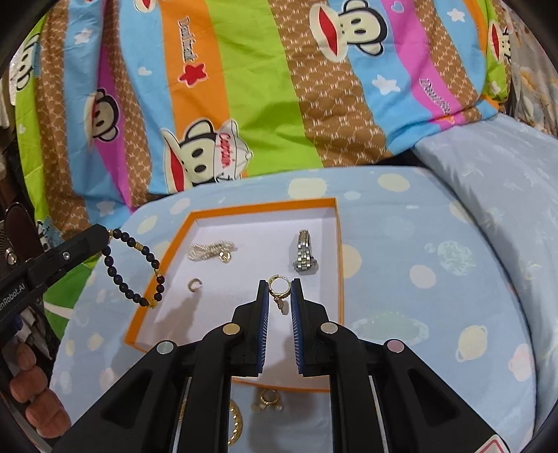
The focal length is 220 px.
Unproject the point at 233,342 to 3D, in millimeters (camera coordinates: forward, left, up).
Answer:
(73, 17, -40)

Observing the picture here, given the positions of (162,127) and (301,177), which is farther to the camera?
(162,127)

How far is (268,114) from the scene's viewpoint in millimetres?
399

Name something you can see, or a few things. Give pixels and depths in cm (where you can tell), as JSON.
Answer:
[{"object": "gold hoop earring", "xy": [279, 285]}, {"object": "dark bead bracelet", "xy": [134, 268]}, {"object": "small gold ear cuff", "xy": [193, 284], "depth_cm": 24.2}, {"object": "silver watch", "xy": [305, 254], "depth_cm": 21.9}, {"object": "spotted blue sheet", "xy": [436, 279], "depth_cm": 17.4}, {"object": "pearl strand", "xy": [209, 251]}]

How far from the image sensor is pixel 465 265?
0.172m

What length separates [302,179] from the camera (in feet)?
1.161

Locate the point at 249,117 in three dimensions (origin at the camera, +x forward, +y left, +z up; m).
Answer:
(0.404, 0.065, 0.245)

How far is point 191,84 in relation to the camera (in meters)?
0.381

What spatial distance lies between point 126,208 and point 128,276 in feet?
1.215

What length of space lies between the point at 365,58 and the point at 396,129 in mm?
215

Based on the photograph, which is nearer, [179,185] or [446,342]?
[446,342]

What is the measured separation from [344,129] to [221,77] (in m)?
0.302

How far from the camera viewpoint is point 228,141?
437 mm

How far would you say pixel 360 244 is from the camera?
0.232 m

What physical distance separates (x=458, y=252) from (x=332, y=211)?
168 mm

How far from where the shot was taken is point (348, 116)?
0.375m

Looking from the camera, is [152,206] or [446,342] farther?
[152,206]

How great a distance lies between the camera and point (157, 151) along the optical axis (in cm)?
44.9
